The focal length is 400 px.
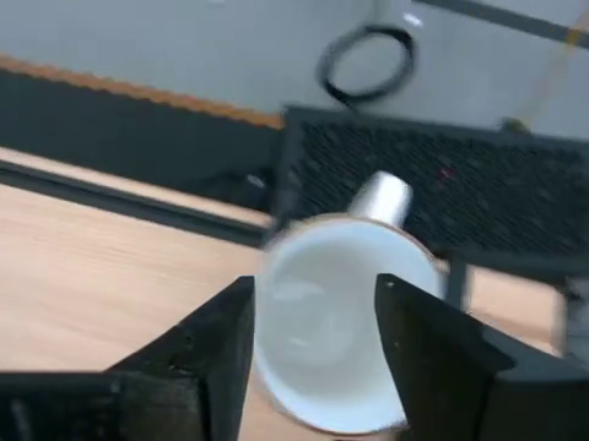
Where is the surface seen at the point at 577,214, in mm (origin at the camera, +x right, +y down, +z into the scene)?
(476, -9, 686)

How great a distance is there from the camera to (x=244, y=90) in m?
1.278

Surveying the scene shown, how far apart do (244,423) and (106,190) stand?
0.203 meters

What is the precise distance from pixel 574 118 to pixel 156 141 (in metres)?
1.401

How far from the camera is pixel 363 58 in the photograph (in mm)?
1291

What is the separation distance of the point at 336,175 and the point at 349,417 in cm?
51.3

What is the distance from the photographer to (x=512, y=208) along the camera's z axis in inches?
26.55

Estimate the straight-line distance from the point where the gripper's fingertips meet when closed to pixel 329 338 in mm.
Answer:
73

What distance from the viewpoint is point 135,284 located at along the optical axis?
0.886 ft

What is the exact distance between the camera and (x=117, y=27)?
1.269 meters

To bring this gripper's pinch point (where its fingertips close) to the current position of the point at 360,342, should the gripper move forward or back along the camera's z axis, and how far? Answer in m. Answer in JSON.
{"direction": "forward", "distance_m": 0.065}

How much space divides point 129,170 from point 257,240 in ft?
3.082

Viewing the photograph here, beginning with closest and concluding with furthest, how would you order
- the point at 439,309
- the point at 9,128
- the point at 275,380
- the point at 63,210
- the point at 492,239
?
the point at 439,309, the point at 275,380, the point at 63,210, the point at 492,239, the point at 9,128

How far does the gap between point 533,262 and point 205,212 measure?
57.7 centimetres

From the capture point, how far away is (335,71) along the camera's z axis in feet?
4.163

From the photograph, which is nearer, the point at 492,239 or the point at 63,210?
the point at 63,210

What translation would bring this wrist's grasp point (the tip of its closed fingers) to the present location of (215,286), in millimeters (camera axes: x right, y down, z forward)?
(-61, 27, 168)

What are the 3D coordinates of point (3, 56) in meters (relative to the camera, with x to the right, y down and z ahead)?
(-0.918, -0.516, 1.194)

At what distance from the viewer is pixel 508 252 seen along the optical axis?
65.7cm

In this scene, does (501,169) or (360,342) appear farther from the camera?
(501,169)

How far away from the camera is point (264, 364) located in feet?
0.532

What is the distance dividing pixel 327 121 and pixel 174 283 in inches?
18.35

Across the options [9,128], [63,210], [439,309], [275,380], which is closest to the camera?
[439,309]

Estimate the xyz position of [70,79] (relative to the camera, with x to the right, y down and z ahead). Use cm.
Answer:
(-70.6, -44.6, 120.8)

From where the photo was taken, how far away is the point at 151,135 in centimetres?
114.9

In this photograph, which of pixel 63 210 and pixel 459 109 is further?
pixel 459 109

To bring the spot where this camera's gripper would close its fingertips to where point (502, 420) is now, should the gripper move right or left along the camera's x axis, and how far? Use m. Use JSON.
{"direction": "right", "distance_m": 0.024}
